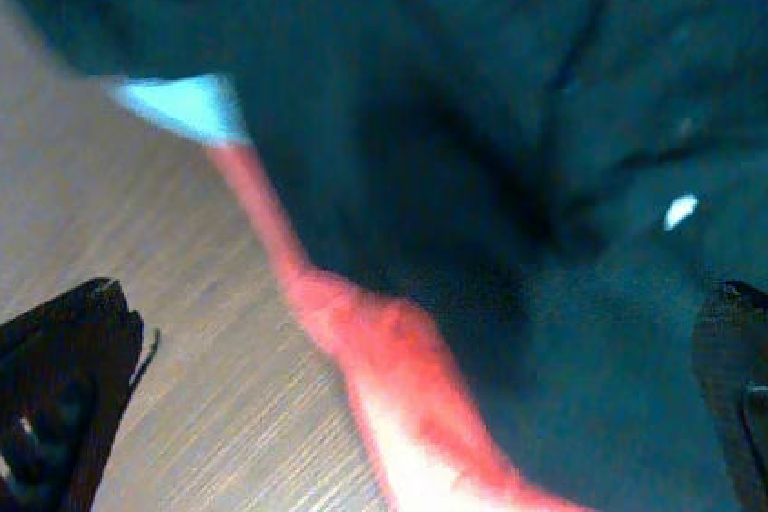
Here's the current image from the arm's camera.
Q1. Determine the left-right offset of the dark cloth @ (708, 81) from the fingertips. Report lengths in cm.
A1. 7.8 centimeters to the right

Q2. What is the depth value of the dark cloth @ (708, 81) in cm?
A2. 15.6 centimeters

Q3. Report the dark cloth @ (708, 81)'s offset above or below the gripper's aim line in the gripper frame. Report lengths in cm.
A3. 3.0 centimeters up

